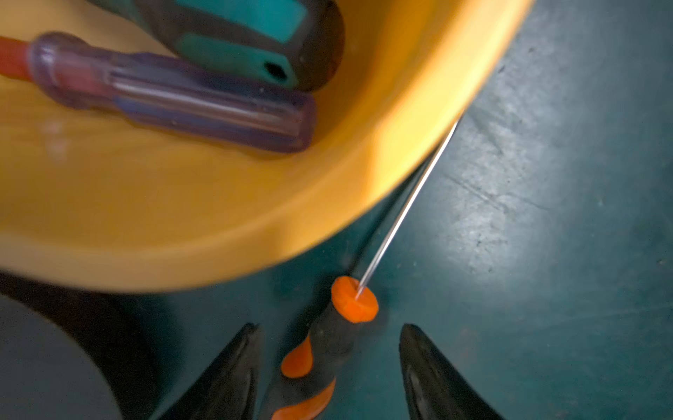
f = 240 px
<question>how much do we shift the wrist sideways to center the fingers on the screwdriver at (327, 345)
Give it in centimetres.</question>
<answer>left by 0.3 centimetres</answer>
